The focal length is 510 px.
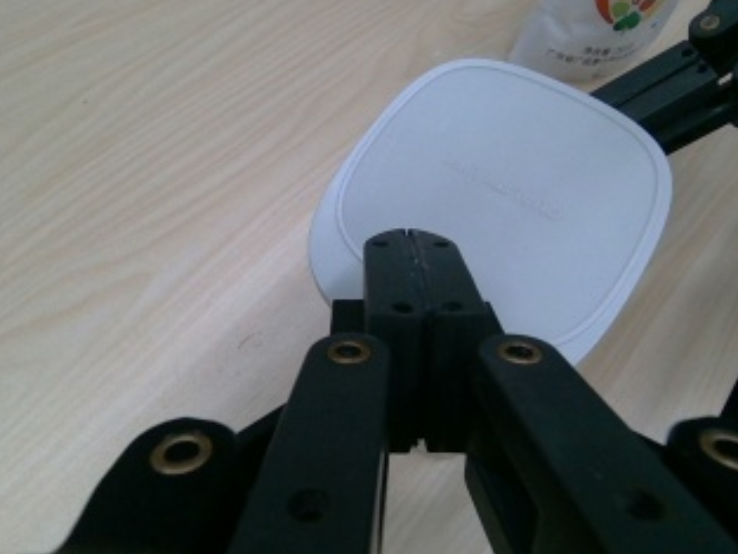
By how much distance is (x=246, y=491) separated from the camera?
0.063m

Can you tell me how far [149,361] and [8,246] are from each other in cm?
9.7

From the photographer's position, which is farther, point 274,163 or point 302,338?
point 274,163

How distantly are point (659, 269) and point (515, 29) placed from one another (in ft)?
0.682

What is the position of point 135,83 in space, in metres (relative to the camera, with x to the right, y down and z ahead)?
(-0.142, -0.118, 0.310)

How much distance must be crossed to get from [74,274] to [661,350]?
280 millimetres

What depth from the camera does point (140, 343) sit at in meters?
0.225

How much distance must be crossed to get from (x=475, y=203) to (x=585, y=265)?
2.8cm

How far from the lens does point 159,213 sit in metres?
0.262

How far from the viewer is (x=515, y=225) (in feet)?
0.376

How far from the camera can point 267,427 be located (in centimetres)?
7.3

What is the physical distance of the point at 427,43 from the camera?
35.1 centimetres

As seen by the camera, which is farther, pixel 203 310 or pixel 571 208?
pixel 203 310

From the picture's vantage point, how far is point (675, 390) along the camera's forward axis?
0.758 feet

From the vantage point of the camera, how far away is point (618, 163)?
0.394ft

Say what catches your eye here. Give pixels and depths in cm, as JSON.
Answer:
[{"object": "lid", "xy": [510, 180], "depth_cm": 12.1}]

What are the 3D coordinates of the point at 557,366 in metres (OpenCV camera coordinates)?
(0.027, 0.013, 0.072)

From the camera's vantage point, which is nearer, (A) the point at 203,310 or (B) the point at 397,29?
(A) the point at 203,310
